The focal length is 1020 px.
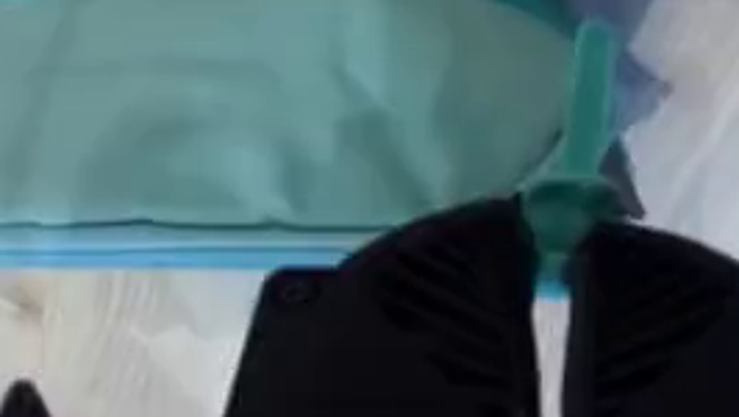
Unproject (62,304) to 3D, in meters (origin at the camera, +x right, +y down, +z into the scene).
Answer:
(-0.115, 0.036, 0.418)

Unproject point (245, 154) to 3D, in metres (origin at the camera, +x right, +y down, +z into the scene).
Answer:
(-0.027, -0.012, 0.234)

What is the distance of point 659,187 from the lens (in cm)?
29.6

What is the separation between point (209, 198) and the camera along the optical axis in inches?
9.28

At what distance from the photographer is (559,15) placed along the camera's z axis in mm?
260

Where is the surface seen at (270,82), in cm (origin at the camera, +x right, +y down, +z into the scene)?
(-2.2, -3.0, 24.4)

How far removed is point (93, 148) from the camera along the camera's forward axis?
0.812 feet

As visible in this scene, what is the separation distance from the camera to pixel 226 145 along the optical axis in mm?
237

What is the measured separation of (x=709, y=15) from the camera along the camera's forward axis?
25.6cm

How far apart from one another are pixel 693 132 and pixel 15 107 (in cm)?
17.7

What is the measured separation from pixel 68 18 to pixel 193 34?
40mm

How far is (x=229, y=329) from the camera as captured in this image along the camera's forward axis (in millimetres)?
398

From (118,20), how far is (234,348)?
0.549 ft

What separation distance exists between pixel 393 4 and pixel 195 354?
214 mm

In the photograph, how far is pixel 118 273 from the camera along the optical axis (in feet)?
1.30

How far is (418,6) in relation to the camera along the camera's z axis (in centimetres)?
23.6
